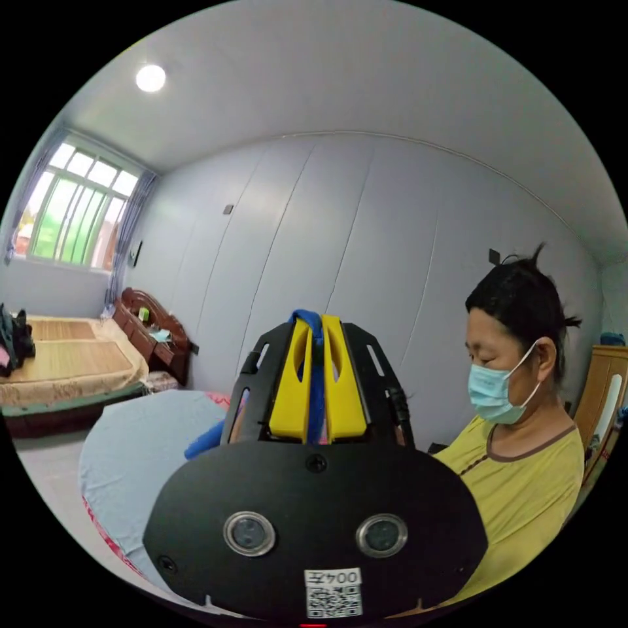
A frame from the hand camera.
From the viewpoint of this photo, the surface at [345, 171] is four feet away.
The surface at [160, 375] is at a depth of four feet.
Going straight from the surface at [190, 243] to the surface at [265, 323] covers four feet.
